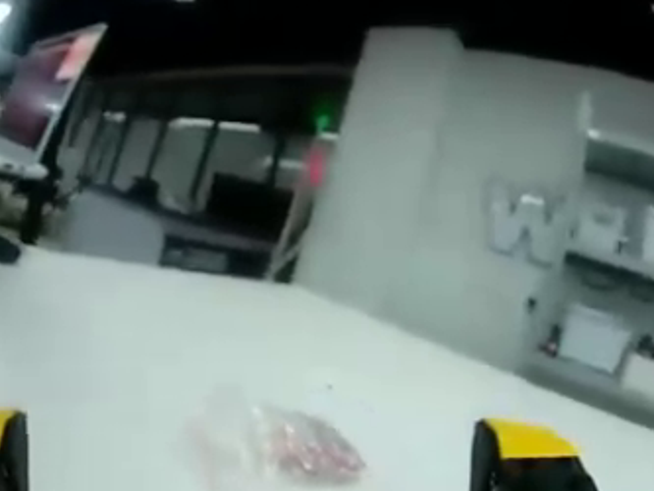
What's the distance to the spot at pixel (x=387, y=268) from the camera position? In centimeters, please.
292.2 centimeters
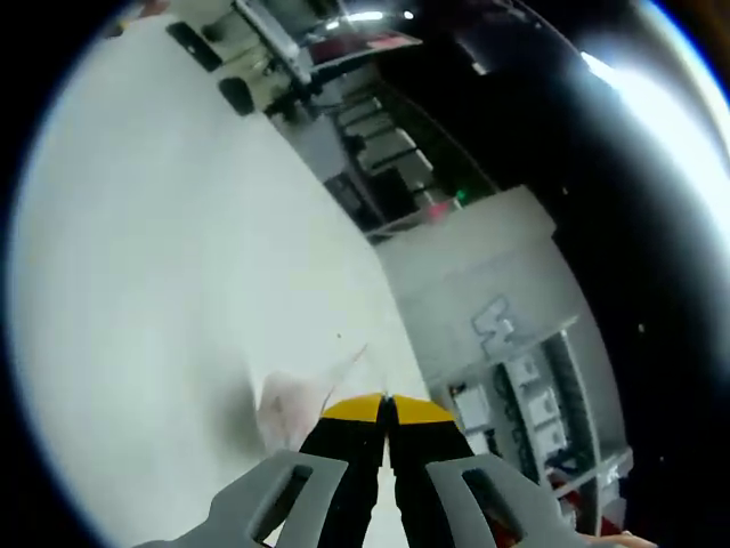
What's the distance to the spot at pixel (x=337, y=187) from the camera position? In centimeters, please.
218.4 centimeters
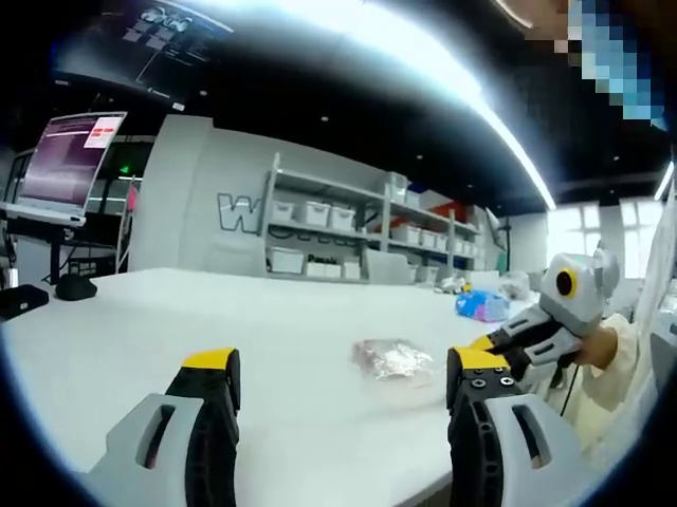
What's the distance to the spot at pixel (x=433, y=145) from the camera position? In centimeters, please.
320.3 centimeters
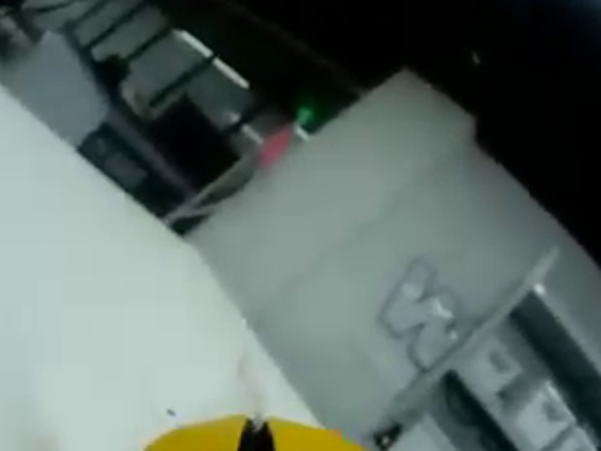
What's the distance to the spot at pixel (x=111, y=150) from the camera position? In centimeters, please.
215.0 centimeters
